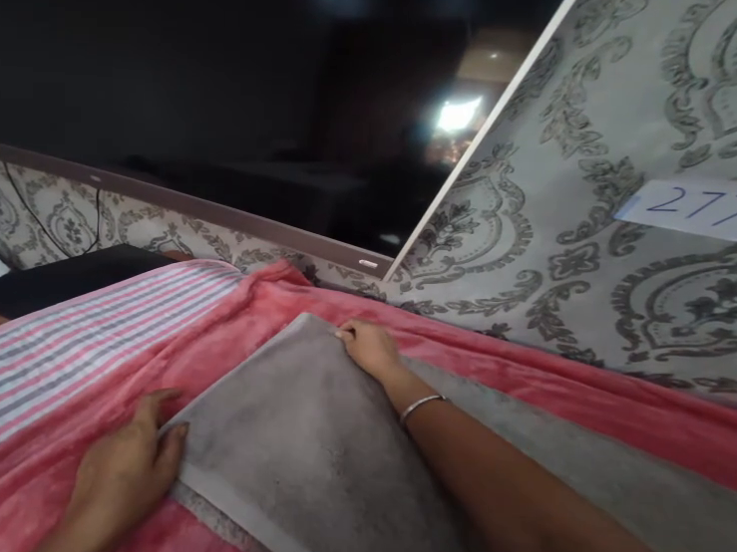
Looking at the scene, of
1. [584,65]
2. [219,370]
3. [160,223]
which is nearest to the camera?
[219,370]

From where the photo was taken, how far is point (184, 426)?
0.26 metres

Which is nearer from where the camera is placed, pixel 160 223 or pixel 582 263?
pixel 582 263

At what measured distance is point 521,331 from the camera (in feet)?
2.13

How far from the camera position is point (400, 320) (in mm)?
605

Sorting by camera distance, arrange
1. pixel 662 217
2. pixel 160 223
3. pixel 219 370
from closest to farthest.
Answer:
pixel 219 370 → pixel 662 217 → pixel 160 223

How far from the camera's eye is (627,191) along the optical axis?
1.719ft

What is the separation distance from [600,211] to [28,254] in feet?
4.72

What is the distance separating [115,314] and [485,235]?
581 mm

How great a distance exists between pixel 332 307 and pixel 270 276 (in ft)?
0.41

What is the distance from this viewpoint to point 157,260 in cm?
62.4

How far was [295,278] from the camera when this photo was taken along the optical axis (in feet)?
1.88

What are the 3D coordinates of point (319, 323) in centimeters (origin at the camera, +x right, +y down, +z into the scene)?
(-7.6, 9.7, 49.9)

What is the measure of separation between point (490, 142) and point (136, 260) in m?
0.68

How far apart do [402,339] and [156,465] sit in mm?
423

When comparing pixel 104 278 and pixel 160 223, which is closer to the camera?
pixel 104 278

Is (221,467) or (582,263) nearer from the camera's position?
(221,467)

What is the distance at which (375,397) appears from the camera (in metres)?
0.40

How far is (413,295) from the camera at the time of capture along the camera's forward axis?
0.64 m

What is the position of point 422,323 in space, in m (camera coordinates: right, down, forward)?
(0.085, 0.111, 0.621)

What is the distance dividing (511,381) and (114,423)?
1.766ft

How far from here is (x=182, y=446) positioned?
0.24 m

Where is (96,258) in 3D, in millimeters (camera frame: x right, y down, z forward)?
(-569, -55, 551)
